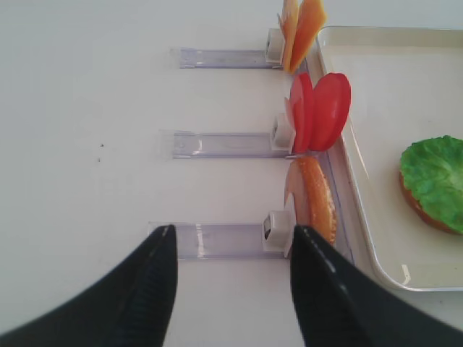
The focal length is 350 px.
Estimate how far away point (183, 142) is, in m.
0.393
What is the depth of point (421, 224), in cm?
34.6
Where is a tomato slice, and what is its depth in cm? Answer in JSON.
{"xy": [331, 92], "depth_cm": 34.6}
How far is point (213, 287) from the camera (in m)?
0.302
